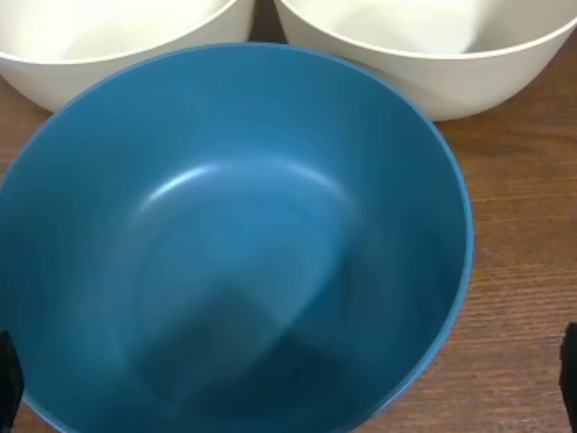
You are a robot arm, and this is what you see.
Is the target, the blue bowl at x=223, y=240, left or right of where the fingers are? I'm going with left.
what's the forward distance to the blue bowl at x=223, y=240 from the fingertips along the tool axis 13.6 centimeters or so.
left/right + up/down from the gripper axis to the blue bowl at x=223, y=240 Shift 2.5 centimeters left and 6.2 centimeters down.
